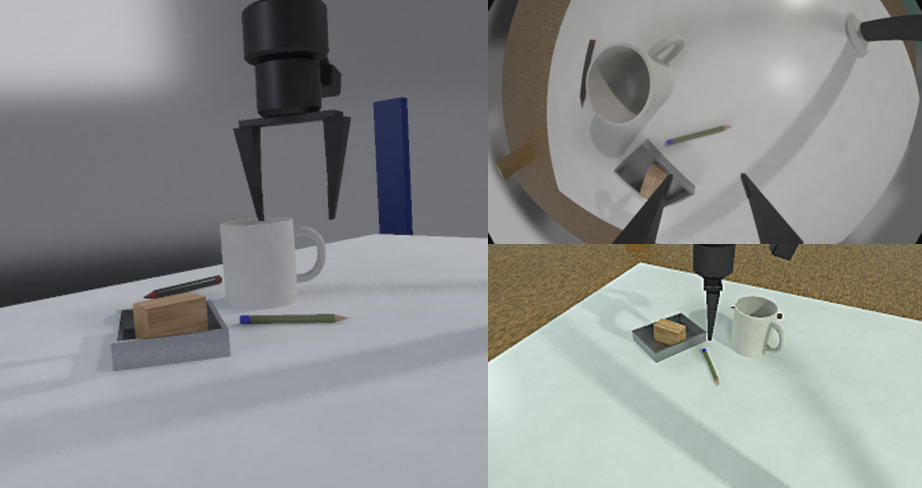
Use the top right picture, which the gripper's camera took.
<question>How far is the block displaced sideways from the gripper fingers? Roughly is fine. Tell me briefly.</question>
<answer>Approximately 81 mm left.</answer>
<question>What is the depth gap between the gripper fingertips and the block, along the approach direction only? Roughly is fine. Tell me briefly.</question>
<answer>59 mm ahead.</answer>
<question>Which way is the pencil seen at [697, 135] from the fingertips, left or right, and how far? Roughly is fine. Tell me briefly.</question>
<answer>12 mm left to line up with the pencil seen at [697, 135].</answer>
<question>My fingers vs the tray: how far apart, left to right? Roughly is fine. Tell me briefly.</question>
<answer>Should be 113 mm left.</answer>
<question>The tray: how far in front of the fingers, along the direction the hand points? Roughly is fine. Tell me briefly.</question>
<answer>Around 94 mm forward.</answer>
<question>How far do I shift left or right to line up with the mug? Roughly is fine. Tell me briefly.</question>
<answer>Looks like 113 mm left.</answer>
